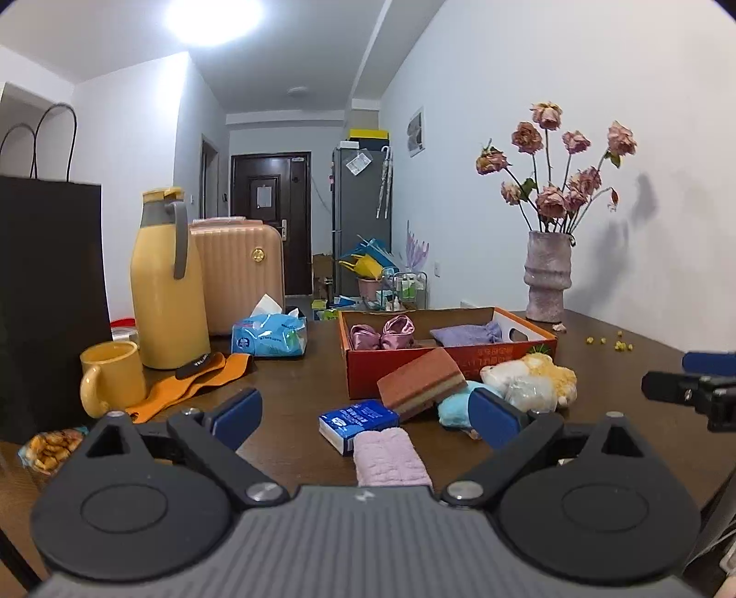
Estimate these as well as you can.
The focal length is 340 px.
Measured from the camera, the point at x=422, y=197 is 2.40 metres away.
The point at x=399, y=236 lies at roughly 3.07 metres from the camera.
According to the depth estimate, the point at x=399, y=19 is 1.84 metres from the camera.
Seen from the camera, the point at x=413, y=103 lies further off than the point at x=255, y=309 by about 1.78 metres.
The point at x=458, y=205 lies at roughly 1.84 metres from the camera.
